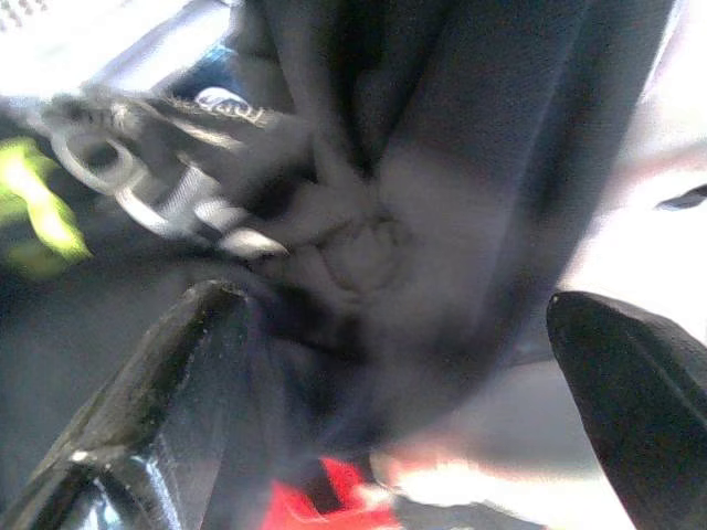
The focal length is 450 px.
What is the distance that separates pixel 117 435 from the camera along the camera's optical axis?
56mm

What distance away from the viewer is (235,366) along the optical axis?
0.291ft

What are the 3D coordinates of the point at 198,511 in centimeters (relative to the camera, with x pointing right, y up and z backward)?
(-2.6, -4.1, -7.2)

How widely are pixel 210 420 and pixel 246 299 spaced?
0.028m

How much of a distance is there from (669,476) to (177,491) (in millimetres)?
72

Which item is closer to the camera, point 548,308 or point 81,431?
point 81,431

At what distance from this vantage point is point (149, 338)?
7.3 cm

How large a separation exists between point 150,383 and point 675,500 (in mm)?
77

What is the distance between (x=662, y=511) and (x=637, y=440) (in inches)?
0.41

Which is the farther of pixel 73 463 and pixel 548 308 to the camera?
pixel 548 308

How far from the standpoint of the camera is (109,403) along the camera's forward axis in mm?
60

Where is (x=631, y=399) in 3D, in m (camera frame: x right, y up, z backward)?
(0.046, -0.023, -0.075)

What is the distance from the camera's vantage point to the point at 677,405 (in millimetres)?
64

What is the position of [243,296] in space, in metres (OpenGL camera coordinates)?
(-0.024, -0.007, -0.095)

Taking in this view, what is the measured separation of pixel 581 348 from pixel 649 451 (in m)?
0.023

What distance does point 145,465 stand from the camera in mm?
56

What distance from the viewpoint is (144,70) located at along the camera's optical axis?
32.5 centimetres

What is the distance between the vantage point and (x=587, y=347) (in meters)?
0.088

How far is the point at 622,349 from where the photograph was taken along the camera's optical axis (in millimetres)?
78

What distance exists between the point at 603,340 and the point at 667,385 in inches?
0.68
